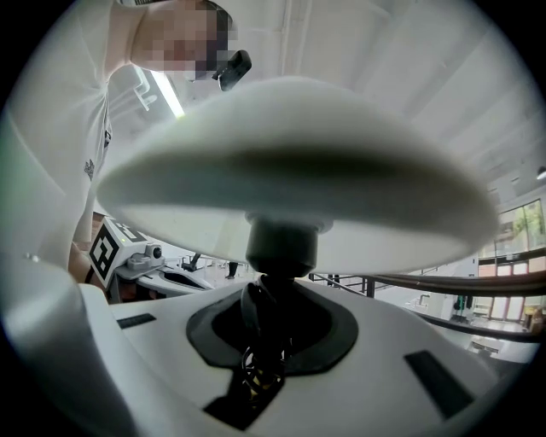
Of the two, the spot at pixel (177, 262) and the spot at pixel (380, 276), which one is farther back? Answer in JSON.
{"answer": "spot at pixel (177, 262)"}

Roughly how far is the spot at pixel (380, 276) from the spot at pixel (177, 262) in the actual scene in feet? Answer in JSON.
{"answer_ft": 14.9}

